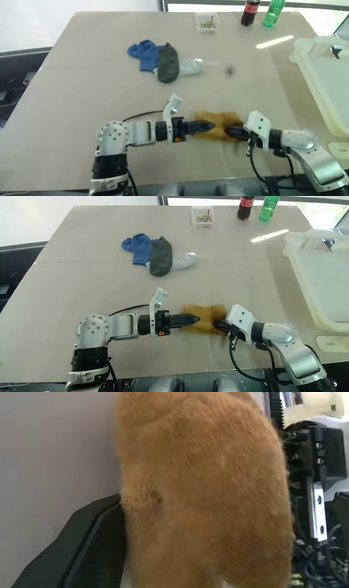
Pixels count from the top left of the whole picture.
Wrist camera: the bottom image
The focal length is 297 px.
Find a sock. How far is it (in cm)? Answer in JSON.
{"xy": [200, 500], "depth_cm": 7.4}
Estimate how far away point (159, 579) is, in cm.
8.5
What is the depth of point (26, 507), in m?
0.077
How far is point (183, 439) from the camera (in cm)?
7.7
